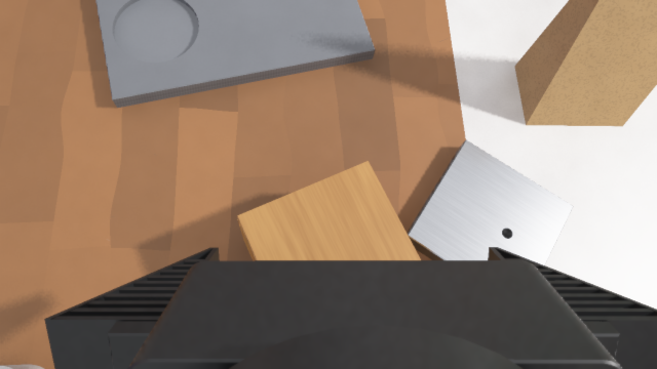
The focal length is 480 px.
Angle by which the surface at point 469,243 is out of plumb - 90°
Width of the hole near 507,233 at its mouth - 0.6 centimeters
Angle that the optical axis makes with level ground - 70°
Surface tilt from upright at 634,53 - 18°
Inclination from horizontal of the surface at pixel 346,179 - 0°
